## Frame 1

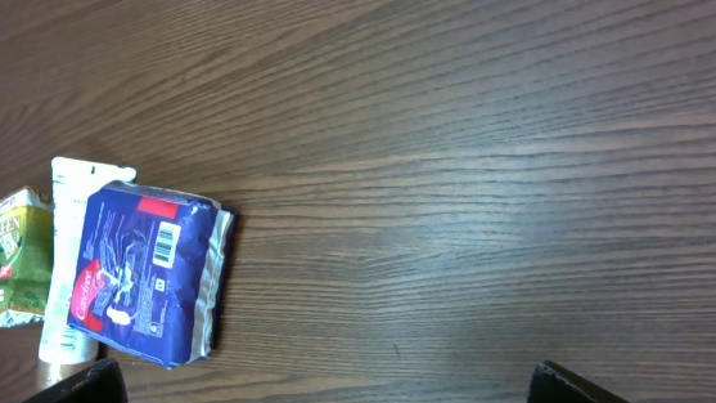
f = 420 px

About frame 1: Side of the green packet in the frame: left.
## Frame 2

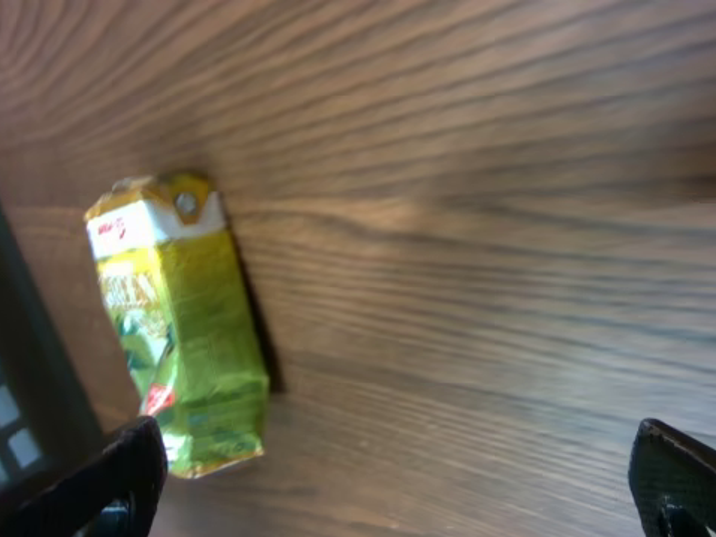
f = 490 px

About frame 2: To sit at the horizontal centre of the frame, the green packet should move right.
